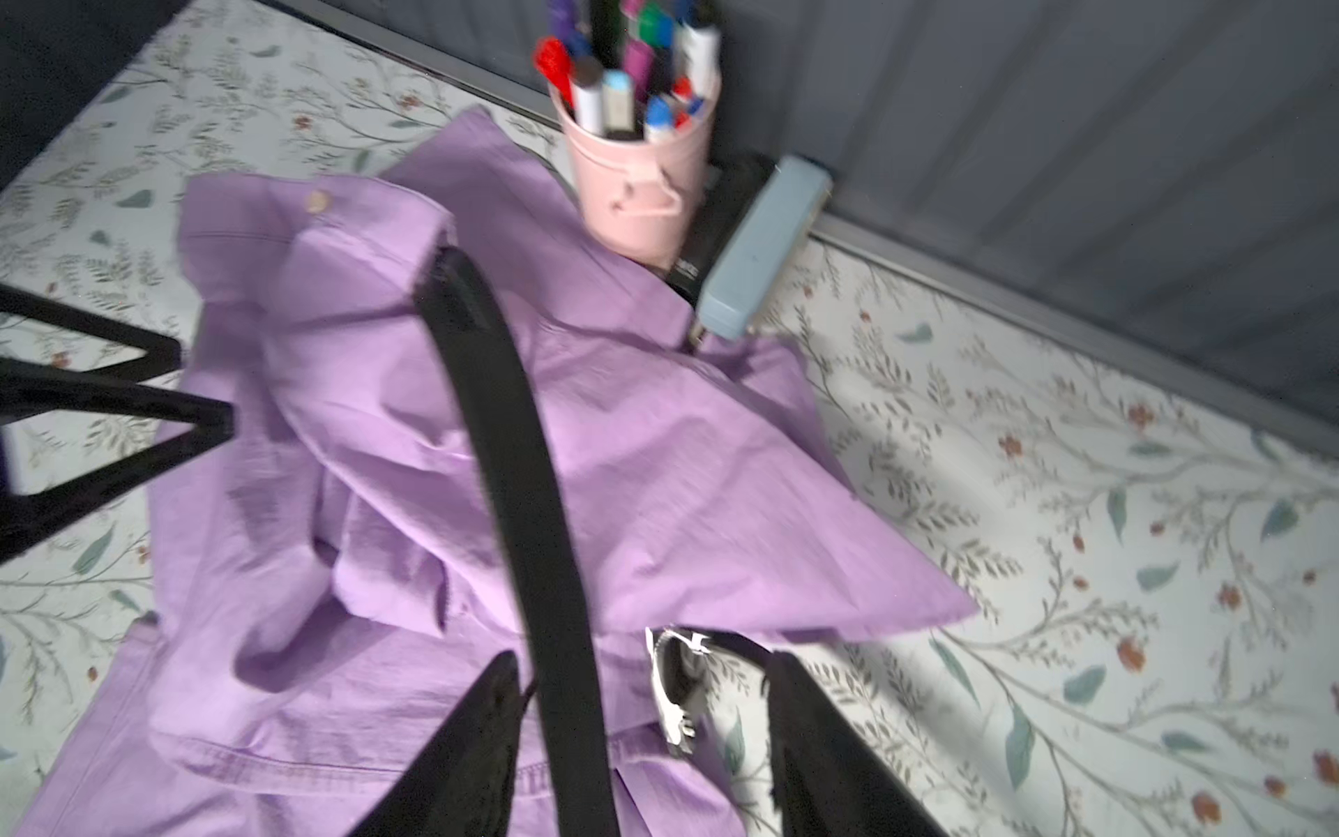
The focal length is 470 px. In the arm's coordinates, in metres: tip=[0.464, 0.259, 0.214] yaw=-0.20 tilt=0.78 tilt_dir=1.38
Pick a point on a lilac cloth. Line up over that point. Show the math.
Lilac cloth: at (337, 608)
Where the gripper would land: (654, 621)
Error right in the picture ≈ -0.172 m
Error up in the picture ≈ 0.001 m
Picture right, in the arm's axes = (cos(yaw), sin(yaw)) = (cos(-0.20), sin(-0.20)) = (0.980, -0.199)
Picture up, in the arm's axes = (-sin(yaw), cos(yaw)) = (0.199, 0.980)
Move = error right × picture right + error up × picture up = -0.172 × (0.980, -0.199) + 0.001 × (0.199, 0.980) = (-0.168, 0.035) m
Target = tip + move = (0.464, 0.259) + (-0.168, 0.035) = (0.296, 0.294) m
Distance to move = √((-0.168)² + 0.035²) = 0.172 m
Lined up to begin with (within 0.02 m)? 0.172 ≥ 0.02, so no
